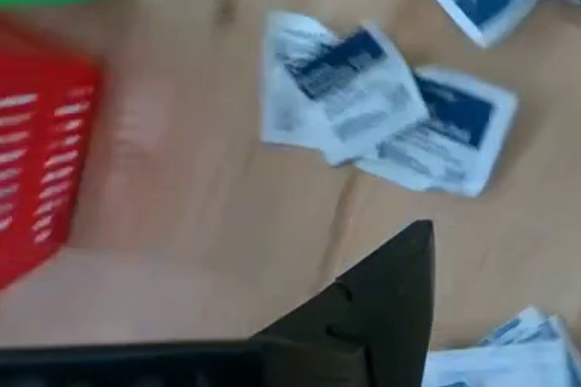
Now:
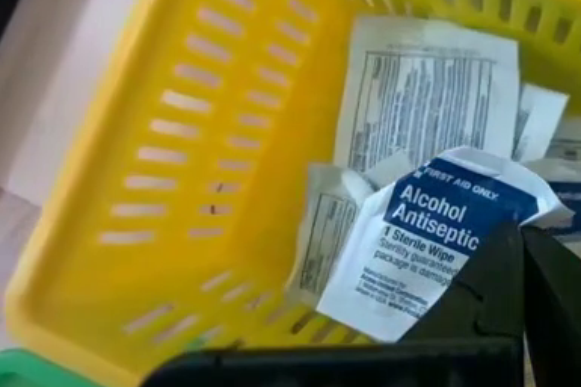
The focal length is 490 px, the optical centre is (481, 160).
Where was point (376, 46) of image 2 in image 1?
out of view
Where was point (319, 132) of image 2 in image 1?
out of view
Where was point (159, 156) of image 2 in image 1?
out of view
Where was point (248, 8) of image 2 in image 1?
out of view
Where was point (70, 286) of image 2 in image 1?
out of view
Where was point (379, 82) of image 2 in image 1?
out of view
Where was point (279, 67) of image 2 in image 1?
out of view
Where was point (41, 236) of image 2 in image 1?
out of view
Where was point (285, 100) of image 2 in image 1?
out of view
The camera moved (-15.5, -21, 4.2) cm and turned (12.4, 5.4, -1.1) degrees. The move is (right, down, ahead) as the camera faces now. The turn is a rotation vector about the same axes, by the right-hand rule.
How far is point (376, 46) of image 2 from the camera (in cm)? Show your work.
Match in image 1: out of view, so can't triangulate
Depth by eye ≈ 13.4 cm
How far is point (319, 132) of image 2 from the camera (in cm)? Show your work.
Match in image 1: out of view, so can't triangulate
Depth by eye ≈ 15.4 cm
